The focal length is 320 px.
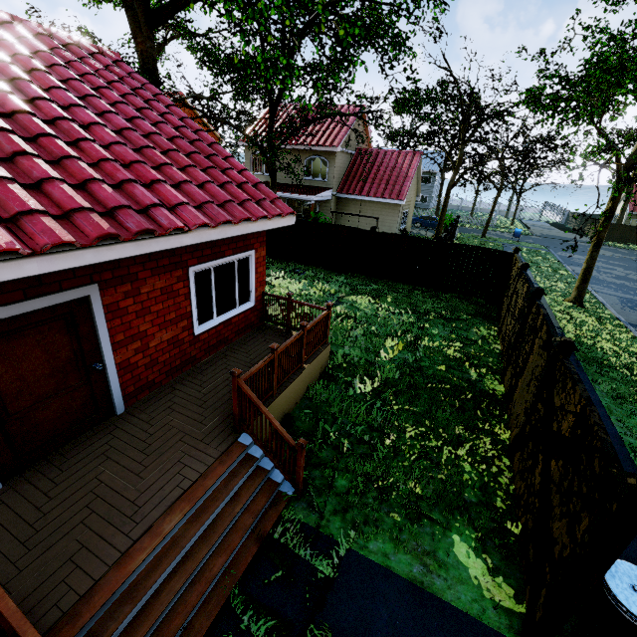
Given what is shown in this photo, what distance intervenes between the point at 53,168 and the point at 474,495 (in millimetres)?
7860

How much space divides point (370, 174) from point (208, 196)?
69.7ft

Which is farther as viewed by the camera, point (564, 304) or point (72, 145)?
point (564, 304)

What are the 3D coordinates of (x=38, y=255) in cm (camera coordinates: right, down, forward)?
(-284, -64, 322)

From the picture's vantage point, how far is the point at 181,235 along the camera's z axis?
15.6 feet

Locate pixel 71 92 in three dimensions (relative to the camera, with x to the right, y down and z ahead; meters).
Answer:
(-4.36, -3.99, 5.62)

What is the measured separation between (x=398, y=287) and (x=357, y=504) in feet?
36.3

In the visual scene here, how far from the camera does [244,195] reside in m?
6.41

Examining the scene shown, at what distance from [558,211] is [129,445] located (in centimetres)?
7861

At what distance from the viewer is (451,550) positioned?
4.49 metres

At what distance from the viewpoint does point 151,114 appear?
663cm

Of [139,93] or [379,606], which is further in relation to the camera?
[139,93]

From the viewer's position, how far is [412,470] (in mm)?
5461

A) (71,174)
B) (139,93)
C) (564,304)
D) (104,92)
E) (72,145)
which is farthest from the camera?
(564,304)

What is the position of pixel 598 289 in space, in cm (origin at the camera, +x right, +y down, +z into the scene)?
(1652, -173, 1878)

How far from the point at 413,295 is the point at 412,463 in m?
9.09

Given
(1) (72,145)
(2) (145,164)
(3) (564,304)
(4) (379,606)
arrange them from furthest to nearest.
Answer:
(3) (564,304)
(2) (145,164)
(1) (72,145)
(4) (379,606)

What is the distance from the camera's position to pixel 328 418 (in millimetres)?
6715

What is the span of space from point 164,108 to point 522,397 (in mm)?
9909

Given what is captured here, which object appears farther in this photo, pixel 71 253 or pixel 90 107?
pixel 90 107

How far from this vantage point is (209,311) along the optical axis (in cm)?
669

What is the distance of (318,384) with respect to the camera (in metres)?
7.32

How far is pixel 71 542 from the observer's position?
347 centimetres
